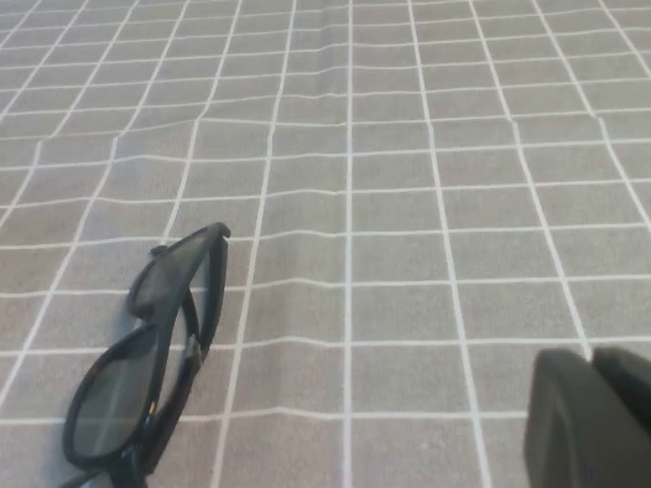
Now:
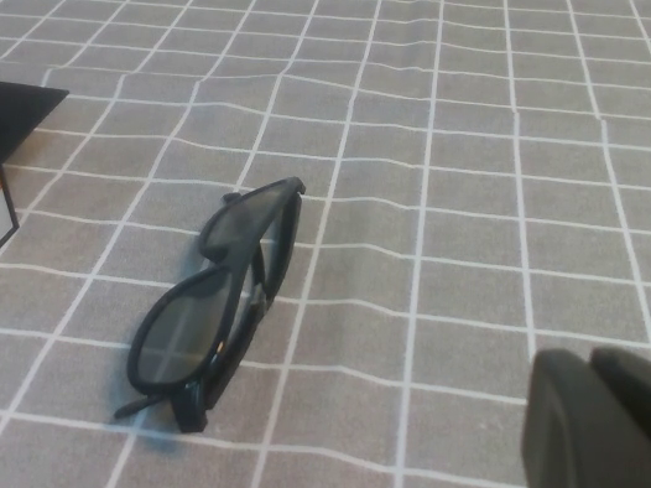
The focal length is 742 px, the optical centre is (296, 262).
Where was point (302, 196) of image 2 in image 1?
[228, 239]
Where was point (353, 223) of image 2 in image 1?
[282, 259]
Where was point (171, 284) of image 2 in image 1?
[104, 348]
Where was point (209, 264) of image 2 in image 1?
[141, 322]
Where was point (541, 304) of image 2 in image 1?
[471, 313]
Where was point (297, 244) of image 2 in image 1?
[228, 288]
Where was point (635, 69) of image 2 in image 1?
[542, 66]
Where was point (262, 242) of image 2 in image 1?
[193, 291]
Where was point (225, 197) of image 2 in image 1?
[153, 251]
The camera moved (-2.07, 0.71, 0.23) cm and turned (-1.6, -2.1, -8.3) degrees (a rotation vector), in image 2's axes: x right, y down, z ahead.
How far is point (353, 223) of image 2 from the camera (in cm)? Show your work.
Same point in image 1: (282, 259)
Lens distortion: small
With the camera's turn undone = (282, 259) rotated by (1.6, 2.1, 8.3) degrees = (311, 238)
Shift in x = 311 − 353 = -42 px
Pixels from centre = 311 − 296 = 15 px
Depth = (focal length × move right − pixels from centre × move ahead) ÷ shift = (742 × (-2.07) − 15 × 0.23) ÷ (-42) = (-1535.94 − 3.45) ÷ (-42) = -1539.39 ÷ (-42) = 36.7 cm
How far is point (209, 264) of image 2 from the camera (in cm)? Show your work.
Same point in image 1: (141, 322)
Lens distortion: small
With the camera's turn undone = (141, 322) rotated by (1.6, 2.1, 8.3) degrees = (164, 280)
Shift in x = 164 − 209 = -45 px
Pixels from centre = 164 − 296 = -132 px
Depth = (focal length × move right − pixels from centre × move ahead) ÷ shift = (742 × (-2.07) − (-132) × 0.23) ÷ (-45) = (-1535.94 − (-30.36)) ÷ (-45) = -1505.58 ÷ (-45) = 33.5 cm
